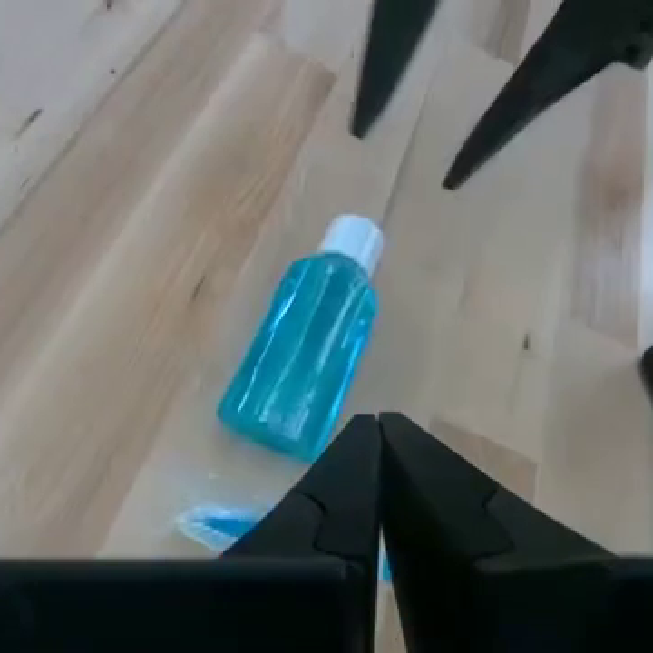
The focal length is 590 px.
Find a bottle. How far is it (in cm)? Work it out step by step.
Position in the image: (282, 399)
Edge pixels: (269, 308), (360, 353)
Span in pixels = √((360 − 269)² + (353 − 308)²) = 102 px
Real span ≈ 3.4 cm
Distance from the camera = focal length × real span ÷ span in pixels = 590 × 3.4 ÷ 102 = 19.7 cm
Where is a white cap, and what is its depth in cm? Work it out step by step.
Position in the image: (354, 238)
Edge pixels: (329, 227), (379, 252)
Span in pixels = √((379 − 329)² + (252 − 227)²) = 56 px
Real span ≈ 2.1 cm
Distance from the camera = focal length × real span ÷ span in pixels = 590 × 2.1 ÷ 56 = 22.1 cm
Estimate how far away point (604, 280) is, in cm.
28.3
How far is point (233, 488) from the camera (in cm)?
18.5
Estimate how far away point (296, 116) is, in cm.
26.3
